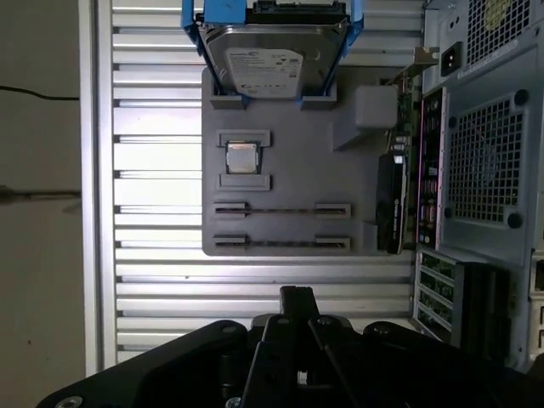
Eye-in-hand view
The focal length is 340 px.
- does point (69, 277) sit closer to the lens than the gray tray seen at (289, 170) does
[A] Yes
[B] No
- B
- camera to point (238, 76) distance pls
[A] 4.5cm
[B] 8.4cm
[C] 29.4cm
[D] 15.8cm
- C
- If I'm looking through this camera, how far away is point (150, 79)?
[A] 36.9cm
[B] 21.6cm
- A
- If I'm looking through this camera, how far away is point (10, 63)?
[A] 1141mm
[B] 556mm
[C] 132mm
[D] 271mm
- A
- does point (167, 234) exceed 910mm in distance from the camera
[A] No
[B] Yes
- A
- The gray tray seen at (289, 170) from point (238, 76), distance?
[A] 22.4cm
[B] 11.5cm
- B
